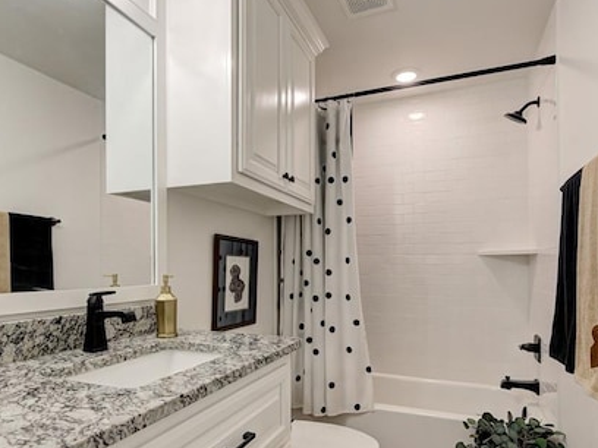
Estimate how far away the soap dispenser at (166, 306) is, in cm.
140.5
